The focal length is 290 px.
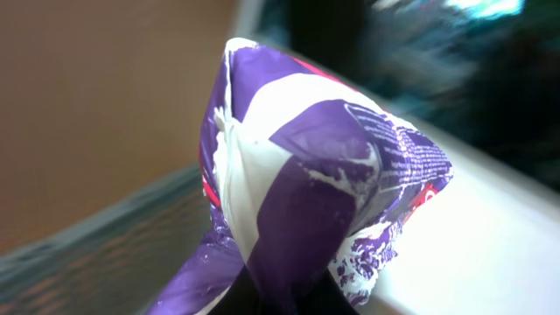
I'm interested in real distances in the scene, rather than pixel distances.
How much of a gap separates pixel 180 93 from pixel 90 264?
35.7 cm

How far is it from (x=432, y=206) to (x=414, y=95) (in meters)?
0.21

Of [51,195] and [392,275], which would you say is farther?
[392,275]

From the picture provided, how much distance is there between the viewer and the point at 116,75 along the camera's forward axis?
1.492ft

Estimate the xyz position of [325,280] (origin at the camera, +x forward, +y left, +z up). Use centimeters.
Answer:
(6.7, -1.0, -2.9)

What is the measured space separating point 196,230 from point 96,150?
217 millimetres

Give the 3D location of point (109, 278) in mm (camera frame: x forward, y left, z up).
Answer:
(348, 213, -149)

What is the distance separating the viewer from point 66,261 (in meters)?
0.28

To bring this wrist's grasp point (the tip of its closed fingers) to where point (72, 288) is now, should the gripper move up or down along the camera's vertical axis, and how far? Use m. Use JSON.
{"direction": "down", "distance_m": 0.107}

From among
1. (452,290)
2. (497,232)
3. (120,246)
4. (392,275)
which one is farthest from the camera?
(392,275)

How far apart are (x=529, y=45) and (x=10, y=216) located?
811 mm

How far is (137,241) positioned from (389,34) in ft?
1.71

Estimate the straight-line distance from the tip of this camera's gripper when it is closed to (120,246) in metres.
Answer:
0.32

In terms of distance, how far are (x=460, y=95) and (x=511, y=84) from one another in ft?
0.23

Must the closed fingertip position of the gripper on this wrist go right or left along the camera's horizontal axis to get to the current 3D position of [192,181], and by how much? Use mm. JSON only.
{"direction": "left", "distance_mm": 126}

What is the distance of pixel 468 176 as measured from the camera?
1.589 feet

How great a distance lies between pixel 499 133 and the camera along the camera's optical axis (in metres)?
0.47

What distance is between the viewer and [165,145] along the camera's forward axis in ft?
1.93

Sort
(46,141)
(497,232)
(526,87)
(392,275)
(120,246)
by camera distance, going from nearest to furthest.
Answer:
(120,246) → (46,141) → (526,87) → (497,232) → (392,275)

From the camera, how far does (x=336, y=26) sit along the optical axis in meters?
0.55

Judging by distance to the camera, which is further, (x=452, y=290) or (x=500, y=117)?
(x=452, y=290)

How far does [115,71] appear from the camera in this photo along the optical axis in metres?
0.45

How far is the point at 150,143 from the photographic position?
55.7 centimetres

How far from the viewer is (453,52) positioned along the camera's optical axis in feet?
1.55

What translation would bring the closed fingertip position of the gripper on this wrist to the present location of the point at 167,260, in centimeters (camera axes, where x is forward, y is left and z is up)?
(34.8, 17.9, -12.6)

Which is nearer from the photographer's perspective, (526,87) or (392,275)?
(526,87)

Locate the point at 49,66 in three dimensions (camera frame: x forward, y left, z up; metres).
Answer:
(0.378, 0.313, 0.124)
